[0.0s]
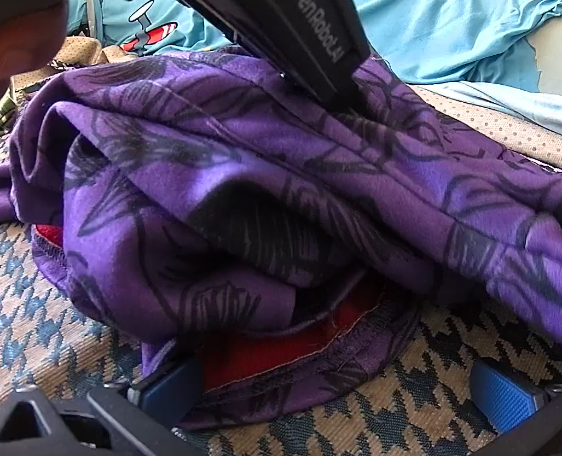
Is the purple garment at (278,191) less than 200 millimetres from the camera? yes
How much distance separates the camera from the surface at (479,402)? 120 millimetres
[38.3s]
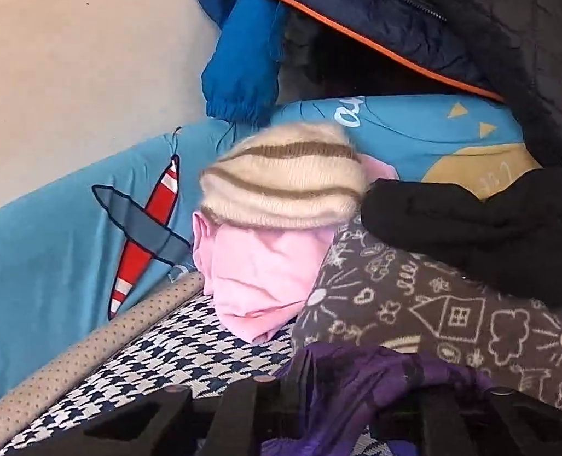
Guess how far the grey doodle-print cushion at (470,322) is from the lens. 242 millimetres
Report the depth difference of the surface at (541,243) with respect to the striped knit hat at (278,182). -163 millimetres
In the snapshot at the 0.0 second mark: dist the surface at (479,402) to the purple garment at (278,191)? 98 millimetres
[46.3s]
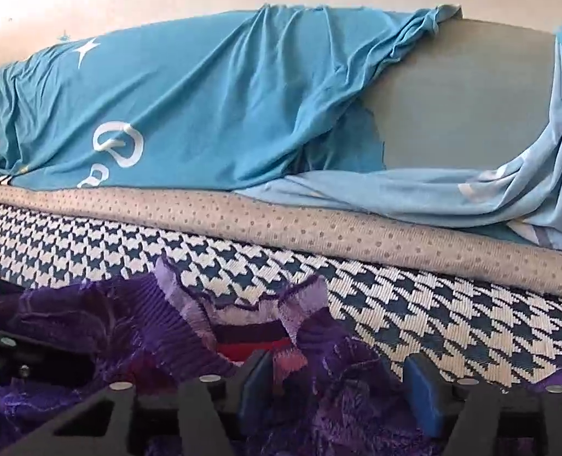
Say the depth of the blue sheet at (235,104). 323 millimetres
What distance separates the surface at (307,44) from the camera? 293 millimetres
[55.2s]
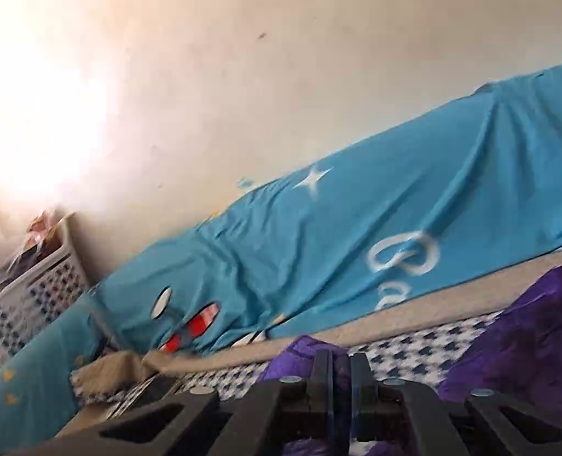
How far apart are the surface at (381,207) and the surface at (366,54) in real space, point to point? 186 millimetres
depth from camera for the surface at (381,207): 401 millimetres
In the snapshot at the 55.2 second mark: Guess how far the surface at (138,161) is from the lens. 674 millimetres
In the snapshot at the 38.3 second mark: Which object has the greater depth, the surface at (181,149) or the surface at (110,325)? the surface at (181,149)
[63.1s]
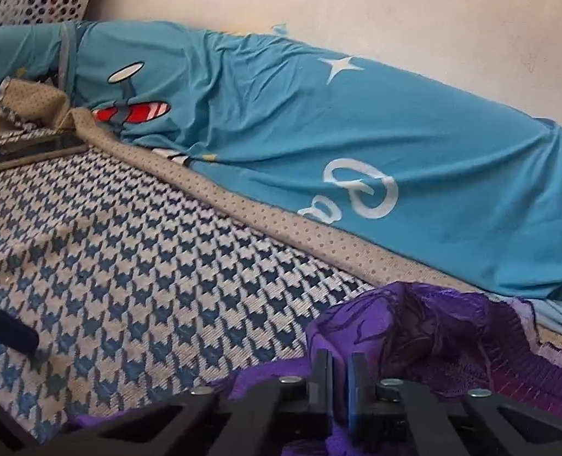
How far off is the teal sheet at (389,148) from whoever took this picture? 356 millimetres
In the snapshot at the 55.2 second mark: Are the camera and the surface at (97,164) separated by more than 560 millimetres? yes
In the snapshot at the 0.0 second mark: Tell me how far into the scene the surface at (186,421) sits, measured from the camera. 129 millimetres
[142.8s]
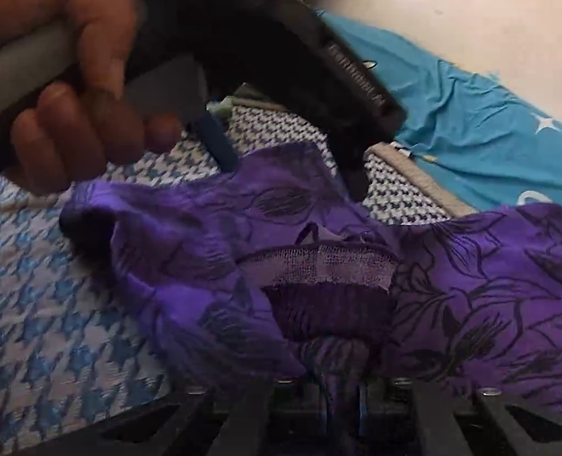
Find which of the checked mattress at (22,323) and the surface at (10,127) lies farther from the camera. the checked mattress at (22,323)
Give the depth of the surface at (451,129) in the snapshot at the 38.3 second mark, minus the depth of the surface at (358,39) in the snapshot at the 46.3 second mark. 161 millimetres
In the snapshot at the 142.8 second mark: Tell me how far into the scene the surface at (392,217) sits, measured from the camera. 407 millimetres
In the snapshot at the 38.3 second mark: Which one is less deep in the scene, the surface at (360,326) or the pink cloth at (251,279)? the surface at (360,326)
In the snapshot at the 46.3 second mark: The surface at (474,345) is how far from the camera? 194 millimetres
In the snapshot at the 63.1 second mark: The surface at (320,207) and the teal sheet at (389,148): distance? 84 millimetres
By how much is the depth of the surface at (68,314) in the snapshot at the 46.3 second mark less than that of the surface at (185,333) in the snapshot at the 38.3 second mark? 193 millimetres
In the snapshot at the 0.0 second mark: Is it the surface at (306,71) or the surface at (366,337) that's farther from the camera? the surface at (366,337)
